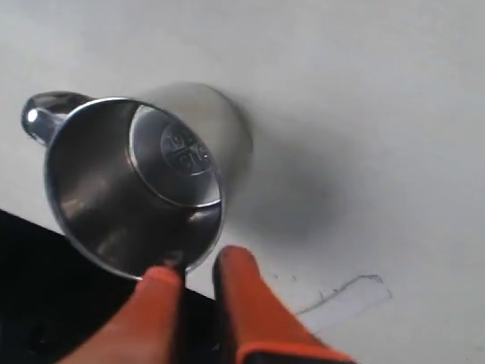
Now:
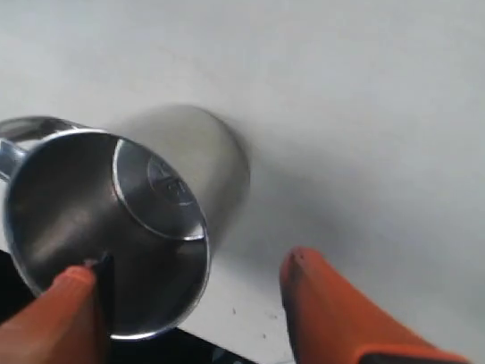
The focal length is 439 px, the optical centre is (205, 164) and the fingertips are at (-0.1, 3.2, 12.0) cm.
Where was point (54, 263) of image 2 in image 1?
[84, 220]
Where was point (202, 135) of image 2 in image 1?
[212, 109]
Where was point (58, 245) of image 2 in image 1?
[86, 205]
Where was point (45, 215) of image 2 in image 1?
[77, 178]
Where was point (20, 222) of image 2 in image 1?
[57, 182]
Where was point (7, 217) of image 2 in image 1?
[46, 178]
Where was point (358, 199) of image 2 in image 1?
[349, 169]
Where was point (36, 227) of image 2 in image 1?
[69, 188]
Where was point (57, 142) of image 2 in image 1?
[89, 109]
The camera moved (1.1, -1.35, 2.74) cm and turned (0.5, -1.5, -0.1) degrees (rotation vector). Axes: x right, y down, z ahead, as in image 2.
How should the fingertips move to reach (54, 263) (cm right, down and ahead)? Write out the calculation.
In image 1: (84, 220)
Lens distortion: small
Without the rotation = (84, 220) rotated by (-0.5, 1.5, 0.1) degrees = (96, 223)
Parallax in x = 96 - 54 = 42 px
Pixels from centre = 96 - 205 = -109 px
Depth = (focal length * move right - pixels from centre * move ahead) / parallax = (439 * 1.1 - (-109) * 2.74) / 42 = (482.9 - (-298.66)) / 42 = 781.56 / 42 = 18.6 cm
Right of the camera = (x - centre x) * depth / focal length = (54 - 205) * 18.6 / 439 = -6.4 cm
Down from the camera = (y - centre y) * depth / focal length = (263 - 164) * 18.6 / 439 = 4.2 cm
Offset = (right, down, depth) - fingertips = (-6.4, 4.2, 18.6) - (-0.1, 3.2, 12.0) = (-6.3, 1.0, 6.6) cm
Is that point where the fingertips would close? no
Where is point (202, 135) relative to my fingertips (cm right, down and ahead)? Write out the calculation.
In image 1: (212, 109)
Lens distortion: small
Without the rotation = (212, 109) rotated by (-0.5, 1.5, 0.1) degrees = (224, 113)
Parallax in x = 224 - 202 = 22 px
Pixels from centre = 224 - 205 = 19 px
Depth = (focal length * move right - pixels from centre * move ahead) / parallax = (439 * 1.1 - 19 * 2.74) / 22 = (482.9 - 52.06) / 22 = 430.84 / 22 = 19.6 cm
Right of the camera = (x - centre x) * depth / focal length = (202 - 205) * 19.6 / 439 = -0.1 cm
Down from the camera = (y - centre y) * depth / focal length = (135 - 164) * 19.6 / 439 = -1.3 cm
Offset = (right, down, depth) - fingertips = (-0.1, -1.3, 19.6) - (-0.1, 3.2, 12.0) = (0.0, -4.5, 7.6) cm
Is that point where the fingertips would close? no
